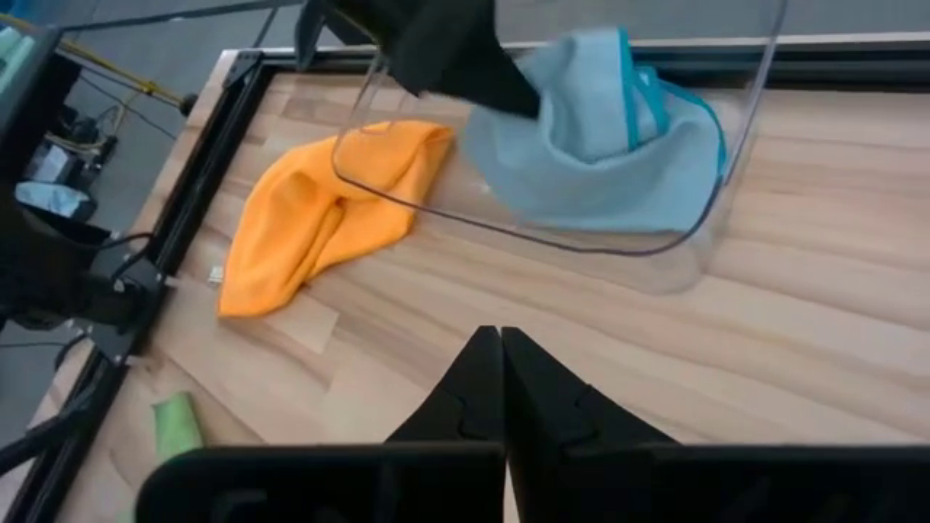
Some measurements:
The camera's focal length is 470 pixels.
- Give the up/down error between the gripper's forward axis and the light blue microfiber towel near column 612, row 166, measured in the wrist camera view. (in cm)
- 1.0 centimetres up.
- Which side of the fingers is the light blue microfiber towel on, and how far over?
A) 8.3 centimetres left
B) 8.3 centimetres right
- B)
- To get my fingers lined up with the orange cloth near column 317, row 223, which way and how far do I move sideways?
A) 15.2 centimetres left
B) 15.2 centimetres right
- A)
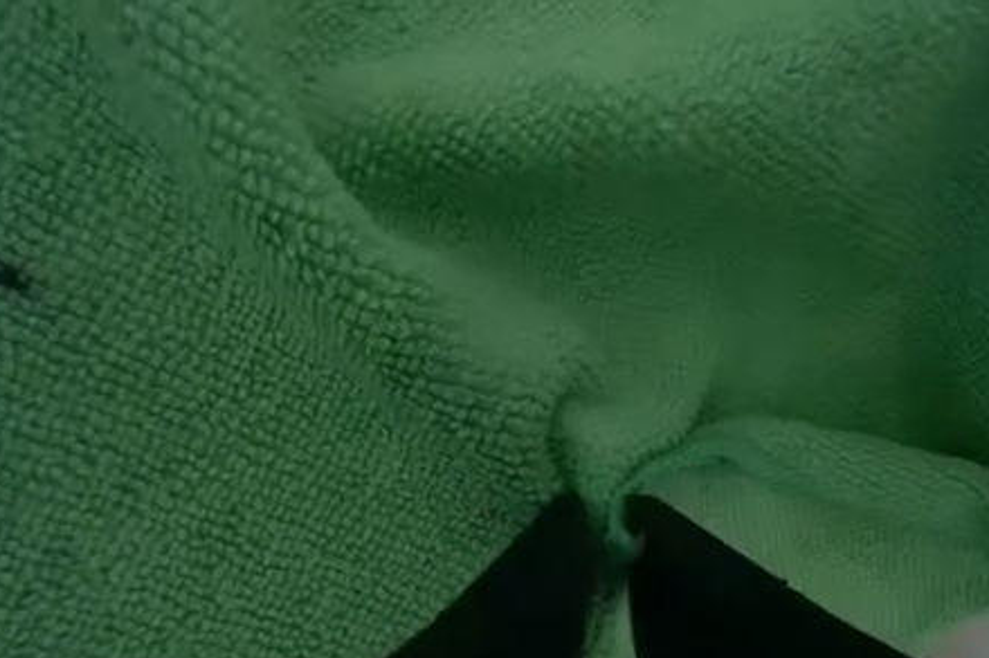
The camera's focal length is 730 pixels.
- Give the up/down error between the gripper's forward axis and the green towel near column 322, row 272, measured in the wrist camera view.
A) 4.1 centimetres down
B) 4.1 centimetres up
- B)
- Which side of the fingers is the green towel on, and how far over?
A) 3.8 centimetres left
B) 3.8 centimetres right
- A)
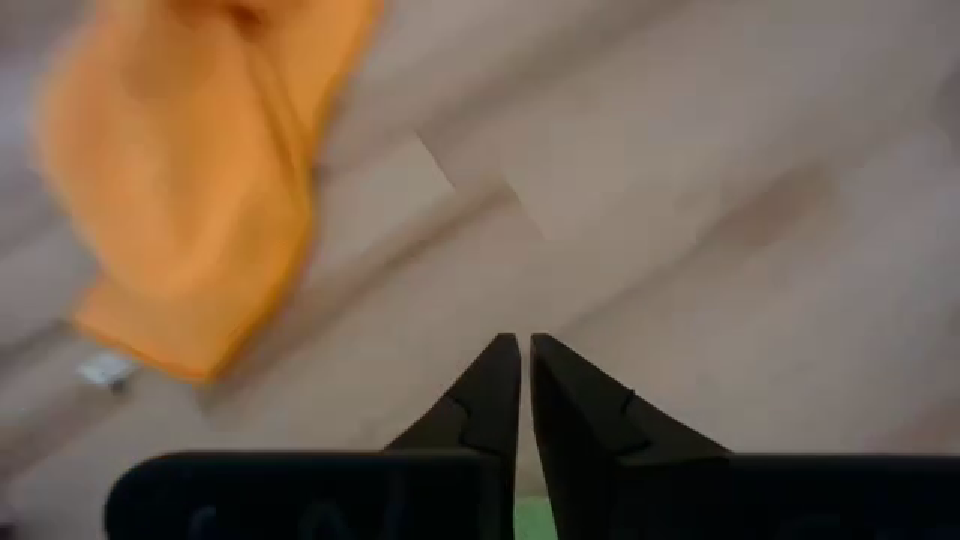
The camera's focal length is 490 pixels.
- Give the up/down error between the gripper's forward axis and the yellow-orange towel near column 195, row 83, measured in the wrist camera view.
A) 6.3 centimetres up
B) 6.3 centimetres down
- A)
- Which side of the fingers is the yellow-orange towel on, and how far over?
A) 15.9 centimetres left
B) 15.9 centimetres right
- A)
